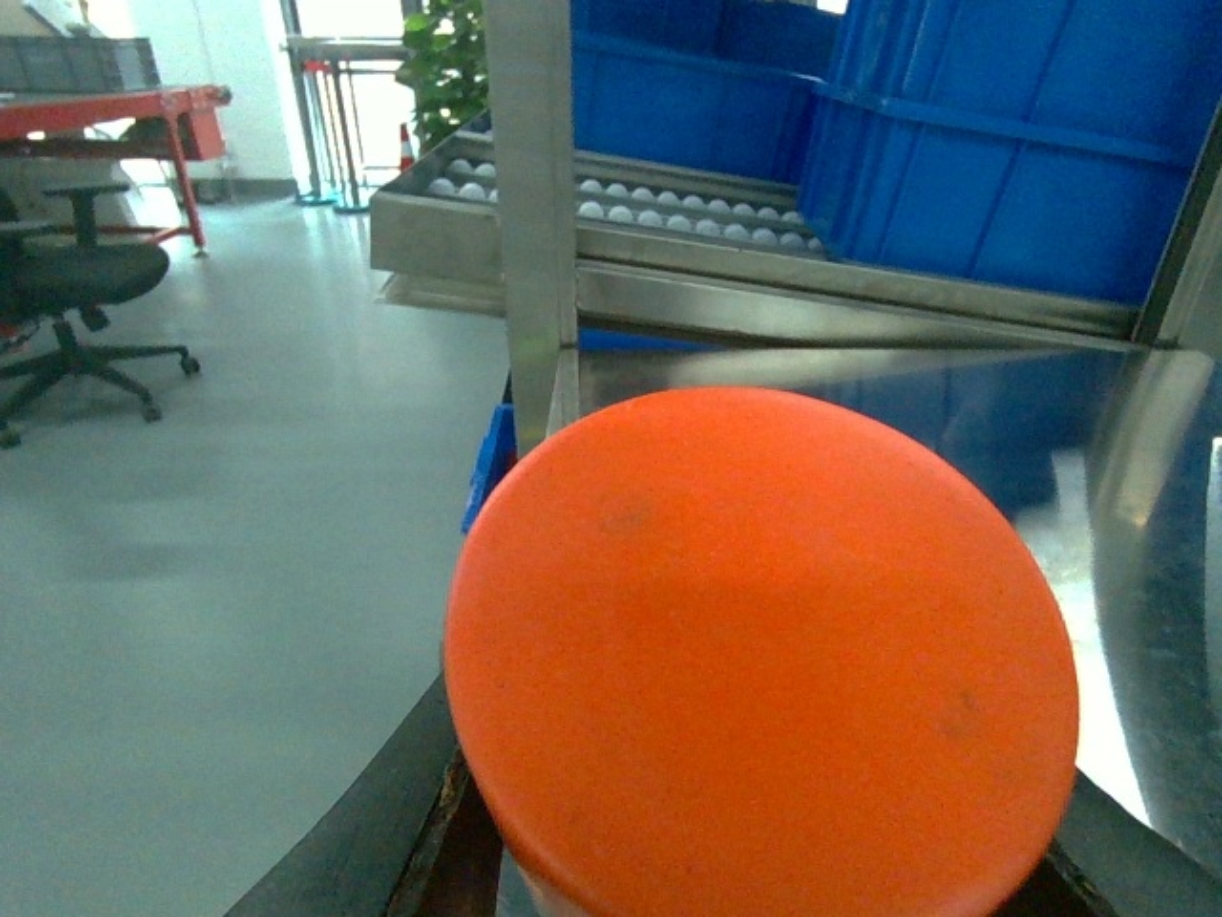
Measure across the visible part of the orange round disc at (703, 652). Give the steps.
Actual size ≈ 5.2 cm
Endpoints: (445, 652), (1070, 652)
Size in pixels = 1070 − 445 = 625 px
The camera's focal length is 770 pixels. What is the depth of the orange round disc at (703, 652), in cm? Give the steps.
Distance = focal length × actual size / size in pixels = 770 × 5.2 / 625 = 6.4 cm
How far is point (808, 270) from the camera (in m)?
0.74
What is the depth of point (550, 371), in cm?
74.0
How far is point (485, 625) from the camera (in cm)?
6.5
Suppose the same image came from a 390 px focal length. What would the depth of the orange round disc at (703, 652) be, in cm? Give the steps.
Distance = focal length × actual size / size in pixels = 390 × 5.2 / 625 = 3.2 cm
